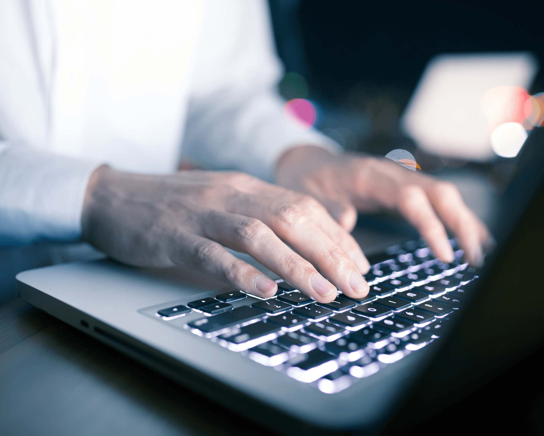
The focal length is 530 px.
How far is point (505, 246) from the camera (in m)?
0.202
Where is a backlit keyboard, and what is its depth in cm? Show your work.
Pixel: (340, 320)
Endpoints: (157, 316), (464, 294)
Size in the image = sqrt((464 - 157)^2 + (316 - 294)^2) = 308 px
True size: about 16.8 cm
Distance = focal length * true size / size in the image = 530 * 16.8 / 308 = 28.9 cm
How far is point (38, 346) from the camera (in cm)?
28.3
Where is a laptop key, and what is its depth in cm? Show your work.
Pixel: (225, 321)
Endpoints: (186, 327), (265, 313)
Size in the image = sqrt((265 - 186)^2 + (327 - 313)^2) = 80 px
True size: about 4.3 cm
Distance = focal length * true size / size in the image = 530 * 4.3 / 80 = 28.5 cm
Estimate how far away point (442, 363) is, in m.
0.211
